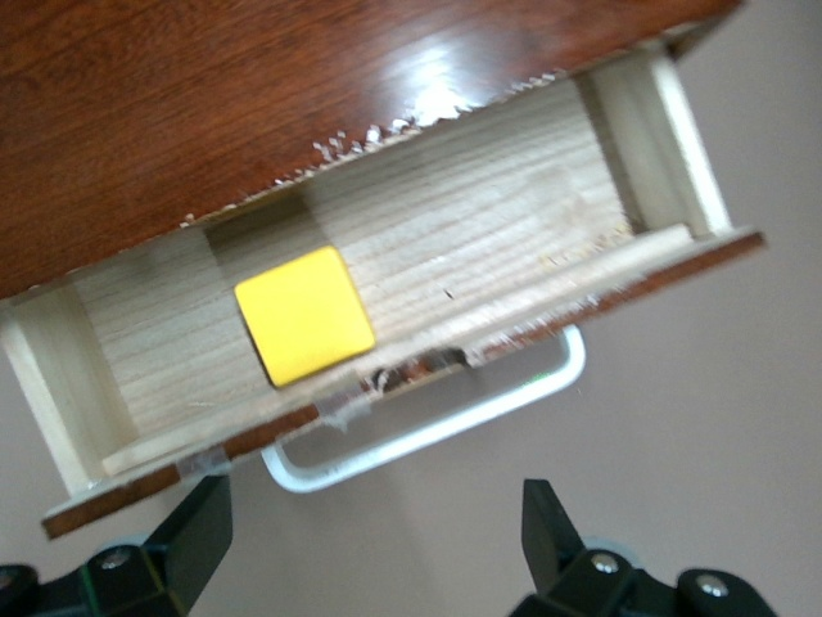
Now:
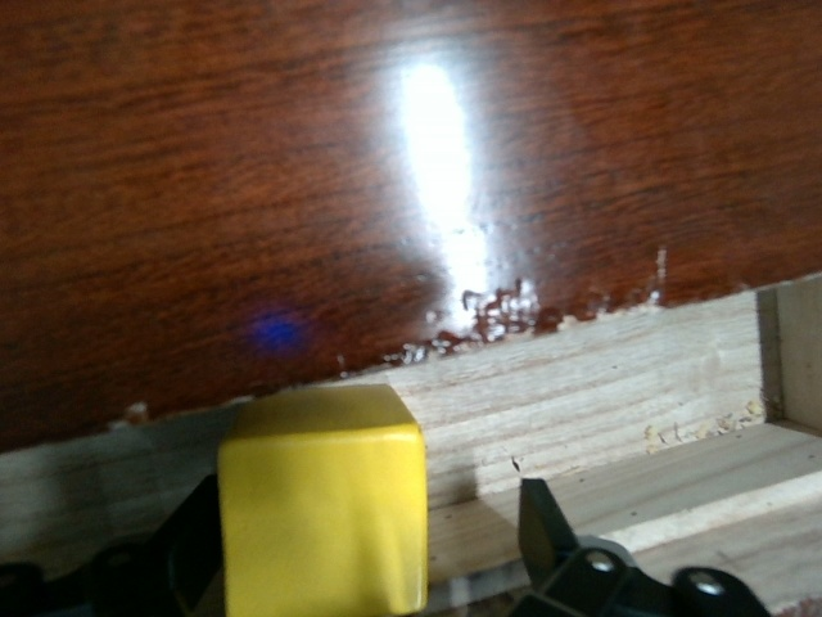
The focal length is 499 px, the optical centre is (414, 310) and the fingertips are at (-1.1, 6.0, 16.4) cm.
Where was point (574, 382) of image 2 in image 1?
[476, 232]
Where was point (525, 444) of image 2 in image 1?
[452, 279]
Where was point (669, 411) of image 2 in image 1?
[553, 241]
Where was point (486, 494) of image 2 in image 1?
[432, 316]
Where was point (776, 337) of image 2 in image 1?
[624, 174]
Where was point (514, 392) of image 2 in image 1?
[435, 246]
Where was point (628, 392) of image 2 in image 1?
[518, 233]
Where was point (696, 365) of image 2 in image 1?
[566, 205]
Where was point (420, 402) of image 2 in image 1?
[375, 263]
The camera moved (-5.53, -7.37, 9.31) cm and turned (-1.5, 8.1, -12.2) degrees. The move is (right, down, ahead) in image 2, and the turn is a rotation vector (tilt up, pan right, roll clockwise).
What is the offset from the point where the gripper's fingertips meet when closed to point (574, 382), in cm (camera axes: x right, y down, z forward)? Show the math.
Same point in image 1: (476, 232)
Lens distortion: small
Corrected for the turn = (476, 232) rotated by (1.5, -8.1, 12.2) degrees = (422, 227)
Shift in y = 227 - 382 = -155 px
Pixels from centre = 227 - 310 = -83 px
Depth = (focal length · move down - pixels from centre · move ahead) / shift = (499 · (-7.37) - (-83) · 9.31) / (-155) = (-3677.63 - (-772.73)) / (-155) = -2904.9 / (-155) = 18.7 cm
Right of the camera = (x - centre x) · depth / focal length = (574 - 414) · 18.7 / 499 = 6.0 cm
Down from the camera = (y - centre y) · depth / focal length = (382 - 310) · 18.7 / 499 = 2.7 cm
From the fingertips = (right, down, depth) - fingertips = (6.0, 2.7, 18.7) - (-1.1, 6.0, 16.4) = (7.1, -3.3, 2.3) cm
Would closing now pinch that exact spot? no
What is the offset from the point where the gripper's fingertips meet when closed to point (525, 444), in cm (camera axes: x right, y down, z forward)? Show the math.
Same point in image 1: (452, 279)
Lens distortion: small
Corrected for the turn = (452, 279) rotated by (1.5, -8.1, 12.2) degrees = (389, 267)
Shift in y = 267 - 444 = -177 px
Pixels from centre = 267 - 310 = -43 px
Depth = (focal length · move down - pixels from centre · move ahead) / shift = (499 · (-7.37) - (-43) · 9.31) / (-177) = (-3677.63 - (-400.33)) / (-177) = -3277.3 / (-177) = 18.5 cm
Right of the camera = (x - centre x) · depth / focal length = (525 - 414) · 18.5 / 499 = 4.1 cm
Down from the camera = (y - centre y) · depth / focal length = (444 - 310) · 18.5 / 499 = 5.0 cm
From the fingertips = (right, down, depth) - fingertips = (4.1, 5.0, 18.5) - (-1.1, 6.0, 16.4) = (5.2, -1.0, 2.1) cm
Would closing now pinch that exact spot? no
